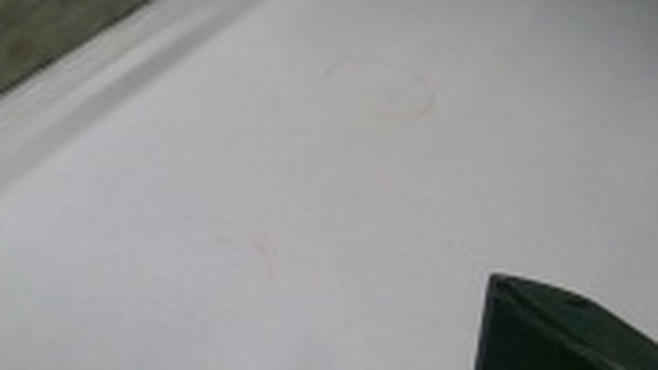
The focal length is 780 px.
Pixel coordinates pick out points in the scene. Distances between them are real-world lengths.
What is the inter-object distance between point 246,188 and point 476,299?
0.245ft

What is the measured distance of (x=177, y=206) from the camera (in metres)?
0.23

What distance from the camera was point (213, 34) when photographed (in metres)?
0.31

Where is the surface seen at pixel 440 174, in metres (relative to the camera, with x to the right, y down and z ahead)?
(0.035, -0.003, 0.274)

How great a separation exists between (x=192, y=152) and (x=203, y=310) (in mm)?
66

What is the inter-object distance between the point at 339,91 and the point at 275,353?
0.13 metres

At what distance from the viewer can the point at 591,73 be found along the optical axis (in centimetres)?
35.1

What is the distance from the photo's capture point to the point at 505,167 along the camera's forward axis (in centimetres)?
28.7

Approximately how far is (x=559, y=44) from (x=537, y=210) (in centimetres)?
11.7

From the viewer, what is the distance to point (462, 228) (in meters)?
0.26

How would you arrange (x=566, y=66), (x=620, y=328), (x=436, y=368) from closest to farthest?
(x=620, y=328) < (x=436, y=368) < (x=566, y=66)

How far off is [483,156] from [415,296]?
0.259 feet

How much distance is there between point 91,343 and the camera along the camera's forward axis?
0.18 meters

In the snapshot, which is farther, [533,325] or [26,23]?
[26,23]

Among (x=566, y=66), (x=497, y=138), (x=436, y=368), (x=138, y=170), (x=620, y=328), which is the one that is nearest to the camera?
(x=620, y=328)

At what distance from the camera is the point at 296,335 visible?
205 mm

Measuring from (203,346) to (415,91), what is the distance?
15.1 centimetres

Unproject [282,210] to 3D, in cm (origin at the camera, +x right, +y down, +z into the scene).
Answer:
(-1.5, 0.8, 24.1)

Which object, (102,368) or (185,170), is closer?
(102,368)

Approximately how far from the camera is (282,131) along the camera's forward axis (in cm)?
27.1

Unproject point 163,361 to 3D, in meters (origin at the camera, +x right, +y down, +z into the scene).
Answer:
(-0.040, 0.043, 0.187)

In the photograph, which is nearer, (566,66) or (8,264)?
(8,264)

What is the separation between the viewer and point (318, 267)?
22.6 cm
